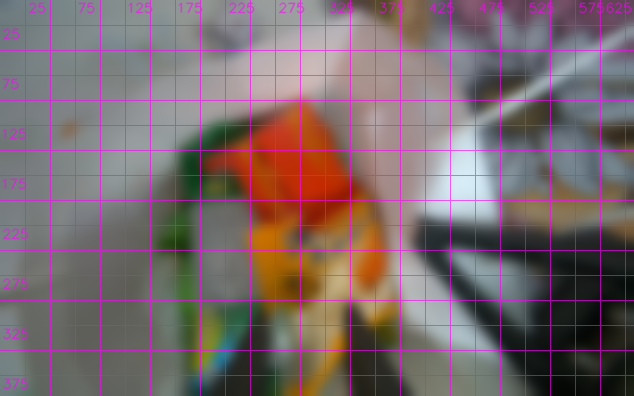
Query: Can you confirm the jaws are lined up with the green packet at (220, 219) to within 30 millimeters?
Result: no
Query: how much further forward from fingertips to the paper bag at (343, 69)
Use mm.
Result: Looks like 91 millimeters.
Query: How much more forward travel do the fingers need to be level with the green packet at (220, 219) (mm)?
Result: The green packet at (220, 219) is 58 millimeters ahead.
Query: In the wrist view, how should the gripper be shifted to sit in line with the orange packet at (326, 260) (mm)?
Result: 10 millimeters right and 7 millimeters up, then it's aligned.
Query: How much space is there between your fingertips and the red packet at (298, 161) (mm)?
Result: Estimated at 85 millimeters.
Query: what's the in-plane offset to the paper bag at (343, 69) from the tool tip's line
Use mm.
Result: Jog 23 millimeters right and 89 millimeters up.
